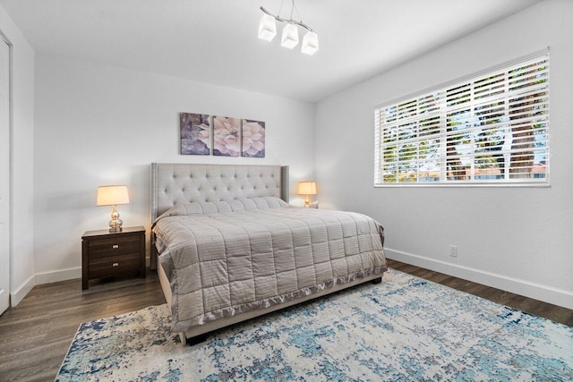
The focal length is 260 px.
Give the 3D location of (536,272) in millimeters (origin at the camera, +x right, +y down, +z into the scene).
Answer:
(2117, 689, 2213)

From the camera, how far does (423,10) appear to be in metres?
2.17

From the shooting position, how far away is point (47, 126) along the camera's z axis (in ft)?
9.29

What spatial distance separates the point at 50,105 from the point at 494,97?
4536 mm

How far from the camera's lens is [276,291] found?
76.3 inches

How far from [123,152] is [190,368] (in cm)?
271

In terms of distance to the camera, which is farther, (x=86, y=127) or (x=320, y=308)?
(x=86, y=127)

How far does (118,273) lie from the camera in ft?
9.05

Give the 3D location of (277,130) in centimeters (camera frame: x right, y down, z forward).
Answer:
(-15, -100, 431)

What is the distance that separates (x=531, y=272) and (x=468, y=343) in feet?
3.81

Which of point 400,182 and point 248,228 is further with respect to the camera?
point 400,182

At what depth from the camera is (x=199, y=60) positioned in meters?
3.03

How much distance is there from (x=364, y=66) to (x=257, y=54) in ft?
4.41

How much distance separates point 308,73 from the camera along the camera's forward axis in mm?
3445

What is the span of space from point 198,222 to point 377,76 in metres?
2.97

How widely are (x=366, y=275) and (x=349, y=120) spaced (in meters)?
2.44

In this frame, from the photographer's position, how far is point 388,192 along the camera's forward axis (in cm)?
346

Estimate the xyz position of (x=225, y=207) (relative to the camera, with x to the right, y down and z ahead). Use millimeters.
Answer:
(-795, 209, 3393)

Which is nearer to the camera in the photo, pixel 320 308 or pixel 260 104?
pixel 320 308

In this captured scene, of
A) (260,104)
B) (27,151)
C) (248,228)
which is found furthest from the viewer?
(260,104)

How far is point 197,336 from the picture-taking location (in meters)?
1.67

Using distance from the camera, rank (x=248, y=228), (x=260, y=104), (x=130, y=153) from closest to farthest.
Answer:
(x=248, y=228)
(x=130, y=153)
(x=260, y=104)

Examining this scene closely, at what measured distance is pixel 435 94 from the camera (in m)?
2.95
